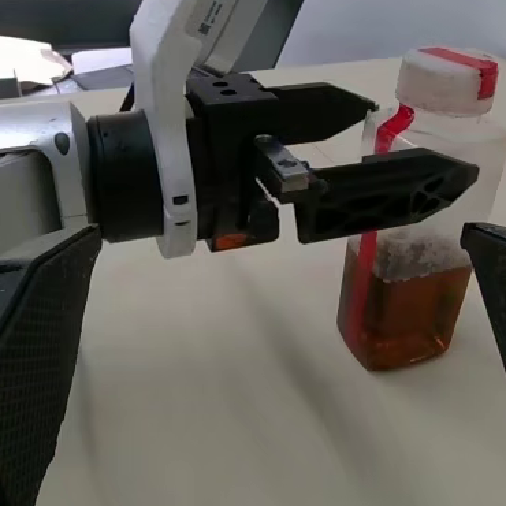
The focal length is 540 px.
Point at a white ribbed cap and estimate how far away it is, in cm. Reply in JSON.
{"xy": [451, 81], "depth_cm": 21.6}
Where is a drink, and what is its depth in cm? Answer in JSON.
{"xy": [397, 323], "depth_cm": 26.4}
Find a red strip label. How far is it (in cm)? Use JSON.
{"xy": [488, 70], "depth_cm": 21.7}
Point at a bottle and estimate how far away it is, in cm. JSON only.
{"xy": [406, 272], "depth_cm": 24.6}
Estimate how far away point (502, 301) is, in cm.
9.0
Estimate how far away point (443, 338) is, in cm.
28.1
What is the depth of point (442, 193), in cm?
20.1
